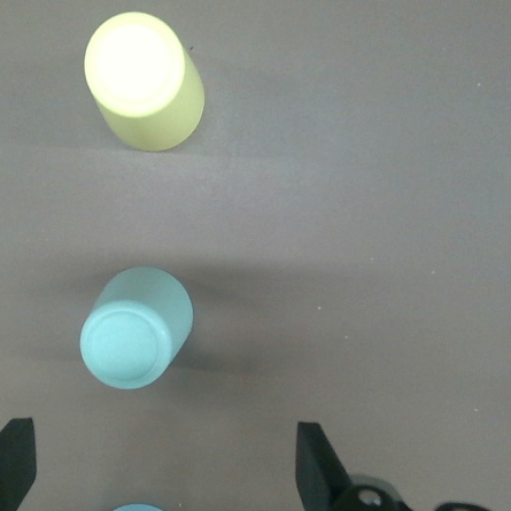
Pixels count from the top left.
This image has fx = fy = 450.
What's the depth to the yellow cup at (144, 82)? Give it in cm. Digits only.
24.8

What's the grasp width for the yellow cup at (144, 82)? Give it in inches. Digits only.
2.3

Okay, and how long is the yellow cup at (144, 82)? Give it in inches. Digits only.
3.7

